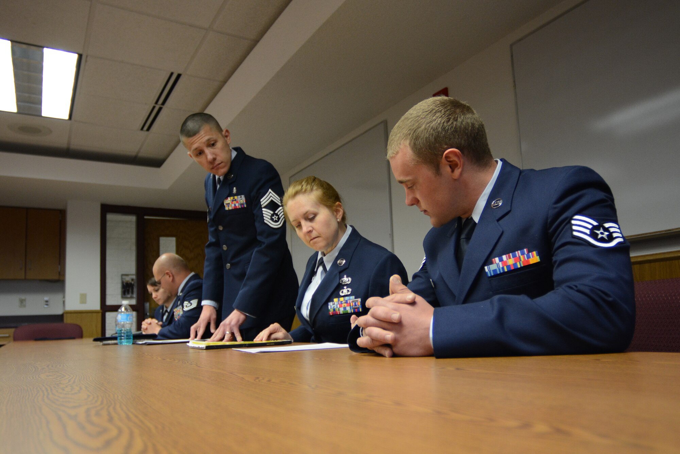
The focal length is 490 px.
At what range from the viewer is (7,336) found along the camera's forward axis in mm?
6125

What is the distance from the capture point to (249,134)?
4.51m

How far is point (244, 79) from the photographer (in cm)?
386

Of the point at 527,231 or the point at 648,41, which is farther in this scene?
the point at 648,41

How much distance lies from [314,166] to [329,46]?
222cm

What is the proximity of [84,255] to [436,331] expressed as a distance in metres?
6.64

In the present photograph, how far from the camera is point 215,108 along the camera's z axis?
14.6 ft

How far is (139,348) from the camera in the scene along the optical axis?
1807 mm

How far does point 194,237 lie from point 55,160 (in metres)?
2.26

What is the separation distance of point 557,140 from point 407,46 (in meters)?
1.11

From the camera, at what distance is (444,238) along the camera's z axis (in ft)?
4.07

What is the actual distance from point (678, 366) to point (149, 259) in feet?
23.4

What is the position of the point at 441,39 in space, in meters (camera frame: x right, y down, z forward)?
(0.64, -1.18, 3.11)

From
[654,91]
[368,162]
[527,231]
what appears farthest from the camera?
[368,162]

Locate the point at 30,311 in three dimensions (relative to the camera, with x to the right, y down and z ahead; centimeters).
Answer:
(-425, 116, 677)

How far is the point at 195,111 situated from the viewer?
4.75 metres

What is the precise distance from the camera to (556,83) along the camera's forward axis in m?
2.77

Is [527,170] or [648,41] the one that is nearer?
[527,170]

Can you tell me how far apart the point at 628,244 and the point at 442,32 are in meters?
2.48

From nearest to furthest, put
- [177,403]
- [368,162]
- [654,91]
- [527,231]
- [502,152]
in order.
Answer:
1. [177,403]
2. [527,231]
3. [654,91]
4. [502,152]
5. [368,162]

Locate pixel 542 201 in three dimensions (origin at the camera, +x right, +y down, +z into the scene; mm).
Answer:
(414, -53, 1009)

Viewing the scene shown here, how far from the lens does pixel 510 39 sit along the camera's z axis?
3.10 metres
